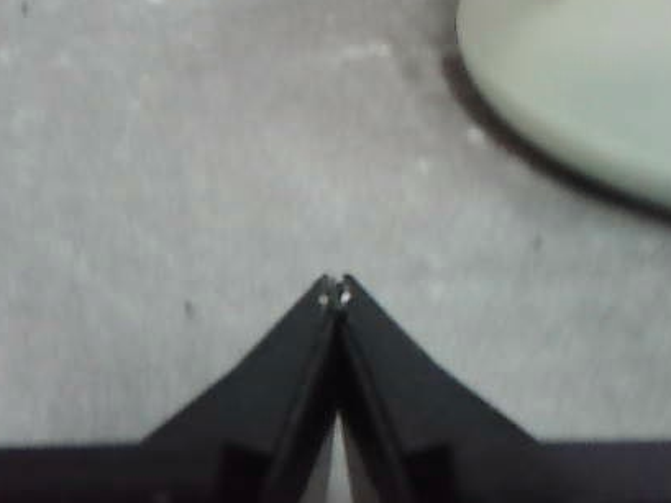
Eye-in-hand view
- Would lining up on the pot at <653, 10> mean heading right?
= Yes
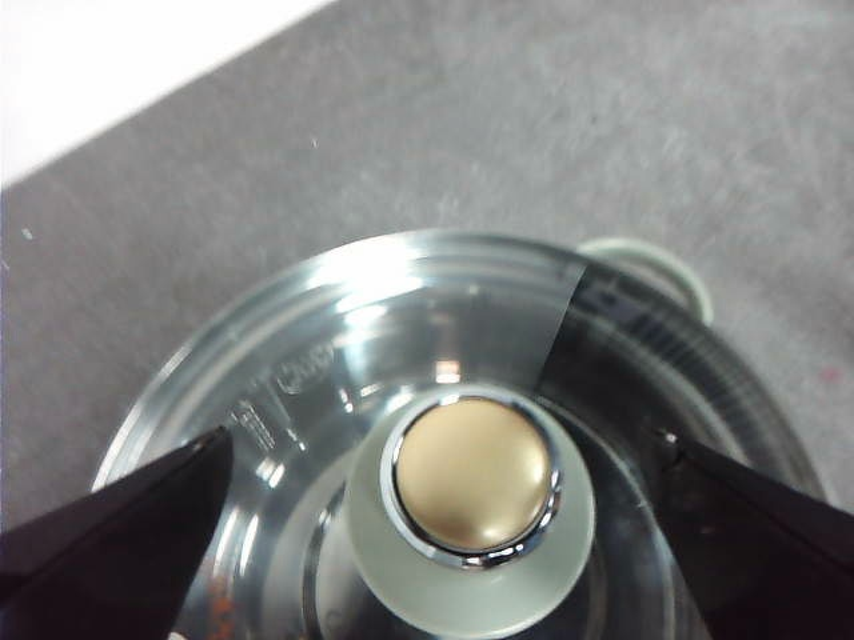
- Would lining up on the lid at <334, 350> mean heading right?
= No
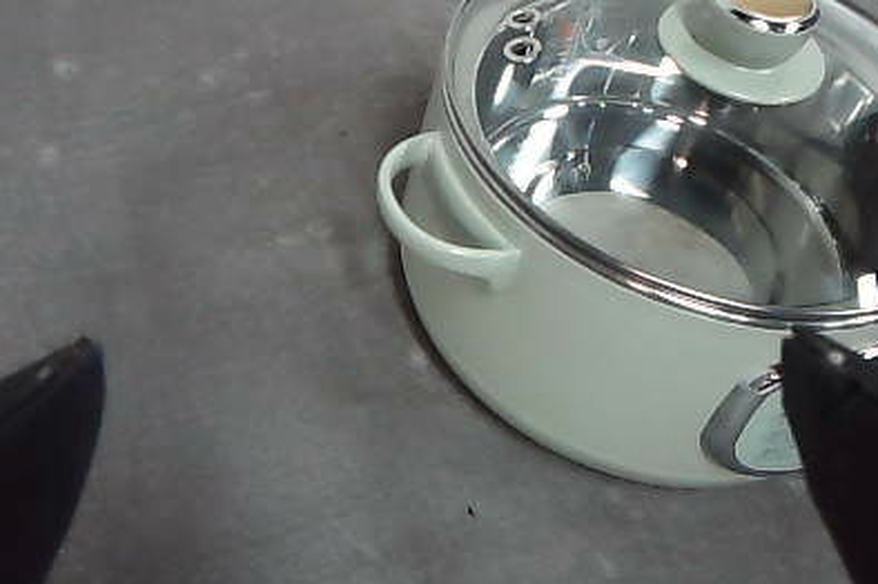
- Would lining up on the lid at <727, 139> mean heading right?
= Yes
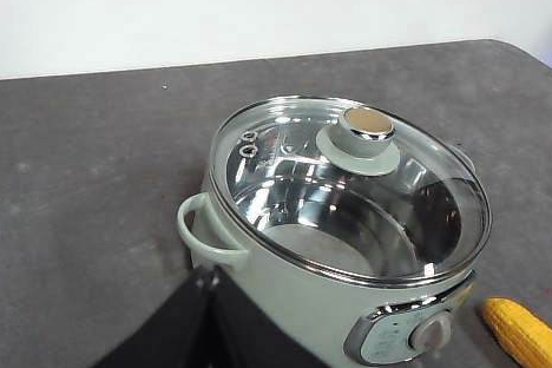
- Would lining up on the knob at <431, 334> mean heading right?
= Yes
